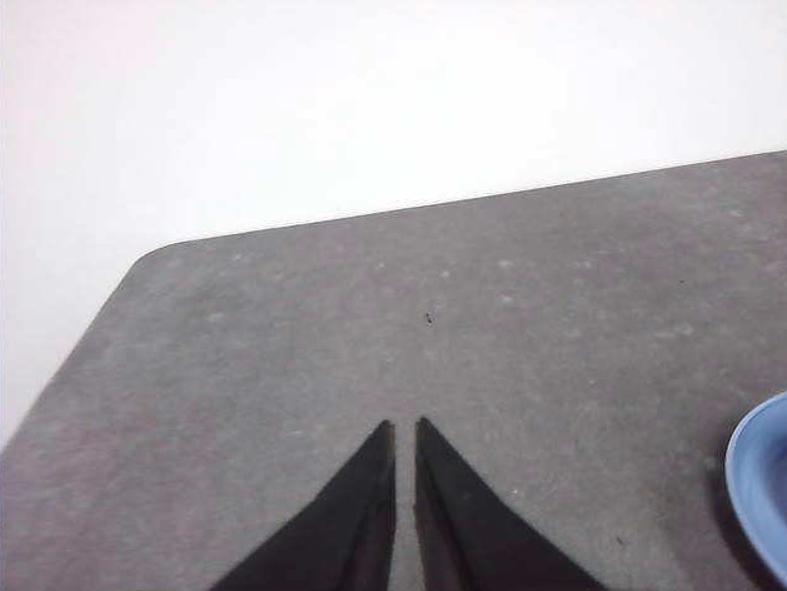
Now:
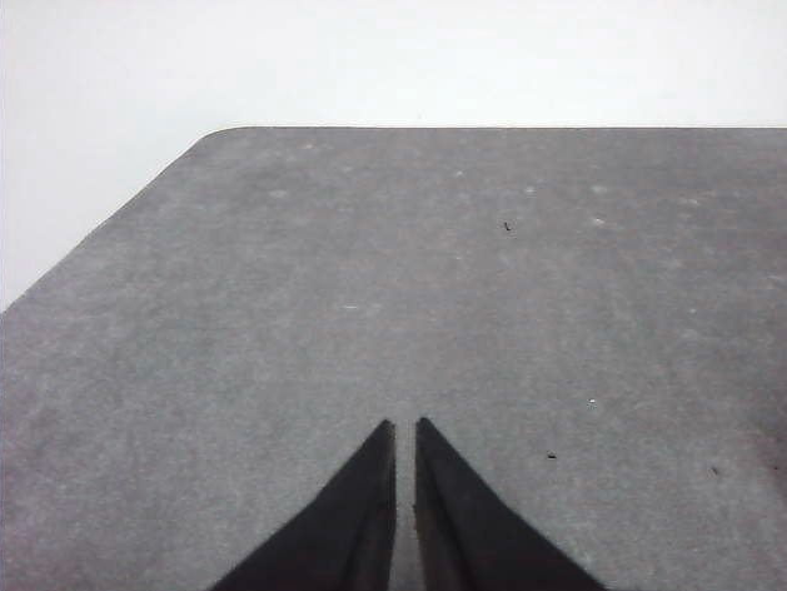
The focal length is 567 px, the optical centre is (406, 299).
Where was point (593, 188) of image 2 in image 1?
[500, 263]
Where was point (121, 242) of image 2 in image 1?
[72, 399]
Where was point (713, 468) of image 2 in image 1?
[618, 539]
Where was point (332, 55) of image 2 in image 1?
[246, 170]
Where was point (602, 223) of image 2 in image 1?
[510, 301]
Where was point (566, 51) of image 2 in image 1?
[458, 136]
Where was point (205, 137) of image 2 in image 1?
[136, 262]
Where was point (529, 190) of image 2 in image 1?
[445, 275]
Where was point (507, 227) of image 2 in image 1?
[429, 319]
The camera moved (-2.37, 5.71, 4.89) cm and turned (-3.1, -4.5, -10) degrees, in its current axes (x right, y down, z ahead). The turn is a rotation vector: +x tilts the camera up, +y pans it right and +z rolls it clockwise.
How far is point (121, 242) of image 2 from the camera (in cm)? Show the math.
In image 1: (72, 399)
Lens distortion: small
With the camera's turn undone = (72, 399) rotated by (3.1, 4.5, 10) degrees = (122, 311)
Shift in y = 311 − 242 = 69 px
Pixels from centre = 311 − 299 = 12 px
Depth = (focal length × move down − pixels from centre × move ahead) / shift = (567 × 5.71 − 12 × 4.89) / 69 = (3237.57 − 58.68) / 69 = 3178.89 / 69 = 46.1 cm
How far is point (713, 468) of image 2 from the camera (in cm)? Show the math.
In image 1: (618, 539)
Lens distortion: small
With the camera's turn undone = (618, 539) rotated by (3.1, 4.5, 10) degrees = (621, 547)
Shift in x = 621 − 713 = -92 px
Pixels from centre = 621 − 406 = 215 px
Depth = (focal length × move right − pixels from centre × move ahead) / shift = (567 × (-2.37) − 215 × 4.89) / (-92) = (-1343.79 − 1051.35) / (-92) = -2395.14 / (-92) = 26.0 cm
